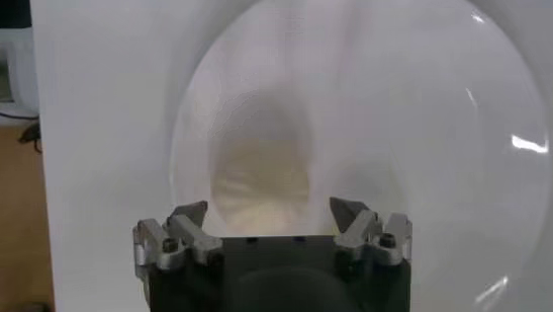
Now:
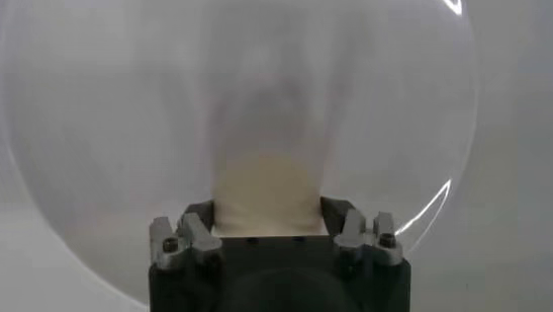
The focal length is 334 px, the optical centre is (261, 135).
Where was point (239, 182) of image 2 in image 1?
hidden
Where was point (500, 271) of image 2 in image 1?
out of view
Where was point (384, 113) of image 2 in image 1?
[464, 183]
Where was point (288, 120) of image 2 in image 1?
[381, 191]
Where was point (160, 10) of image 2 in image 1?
[279, 110]
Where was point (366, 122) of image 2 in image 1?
[448, 190]
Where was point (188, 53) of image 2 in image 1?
[301, 141]
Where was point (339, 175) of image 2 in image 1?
[425, 236]
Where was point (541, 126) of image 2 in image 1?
out of view
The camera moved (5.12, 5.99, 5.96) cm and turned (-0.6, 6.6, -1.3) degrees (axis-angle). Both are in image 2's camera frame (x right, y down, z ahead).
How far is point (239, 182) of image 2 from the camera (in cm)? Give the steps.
In image 1: hidden, so can't triangulate
Estimated depth ≈ 22.3 cm
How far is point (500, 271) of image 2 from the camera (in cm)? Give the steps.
In image 1: out of view, so can't triangulate
Estimated depth ≈ 29.3 cm
